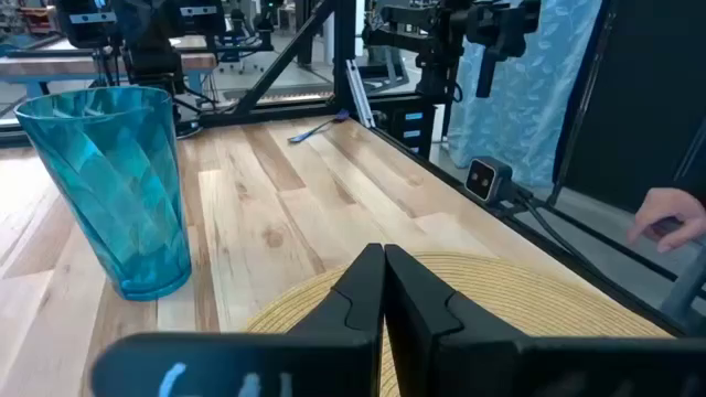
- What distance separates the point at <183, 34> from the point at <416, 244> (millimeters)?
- It's about 427 millimeters.
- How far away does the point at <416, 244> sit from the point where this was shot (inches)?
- It's roughly 15.0 inches from the lens.
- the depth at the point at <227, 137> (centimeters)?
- 65.4 centimeters.
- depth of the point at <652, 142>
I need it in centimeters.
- It's roughly 204.1 centimeters from the lens.
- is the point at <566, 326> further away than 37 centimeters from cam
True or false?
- False
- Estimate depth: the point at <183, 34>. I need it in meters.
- Around 0.492 meters.
